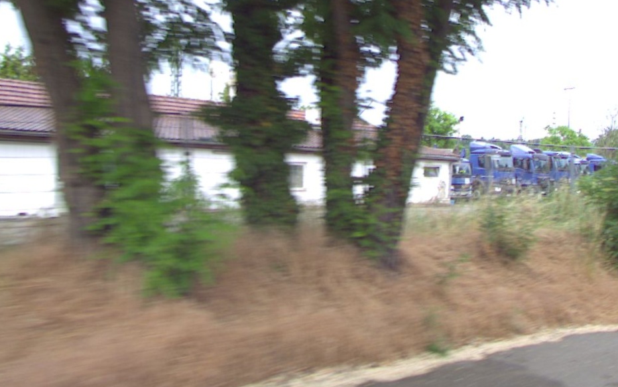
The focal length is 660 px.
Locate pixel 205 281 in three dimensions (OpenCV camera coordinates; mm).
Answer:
(-942, 775, 5949)

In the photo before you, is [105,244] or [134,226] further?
[105,244]

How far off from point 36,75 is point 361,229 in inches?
145

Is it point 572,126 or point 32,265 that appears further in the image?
point 572,126

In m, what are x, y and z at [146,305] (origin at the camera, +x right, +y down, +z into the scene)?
(-1.29, 0.86, 5.19)

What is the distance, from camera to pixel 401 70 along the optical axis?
24.0 ft

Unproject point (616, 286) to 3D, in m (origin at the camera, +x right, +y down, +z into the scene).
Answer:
(4.36, 1.27, 9.44)

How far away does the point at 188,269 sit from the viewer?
17.9 feet

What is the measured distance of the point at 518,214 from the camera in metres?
11.5

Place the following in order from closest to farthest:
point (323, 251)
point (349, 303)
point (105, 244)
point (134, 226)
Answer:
point (134, 226) → point (105, 244) → point (349, 303) → point (323, 251)

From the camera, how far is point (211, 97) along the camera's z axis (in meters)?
7.86

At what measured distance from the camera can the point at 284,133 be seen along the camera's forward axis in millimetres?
7445

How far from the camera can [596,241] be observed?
397 inches

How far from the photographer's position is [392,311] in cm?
662

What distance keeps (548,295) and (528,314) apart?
82cm

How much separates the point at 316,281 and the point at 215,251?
1.58 meters

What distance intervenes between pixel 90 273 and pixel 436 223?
739 centimetres

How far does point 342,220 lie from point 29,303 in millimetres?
3564

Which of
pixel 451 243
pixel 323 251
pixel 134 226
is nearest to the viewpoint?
pixel 134 226

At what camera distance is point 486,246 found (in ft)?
30.8

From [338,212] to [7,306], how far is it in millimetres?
3726

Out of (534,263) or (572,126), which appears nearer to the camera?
(534,263)

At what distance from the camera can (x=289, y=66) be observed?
7.44m
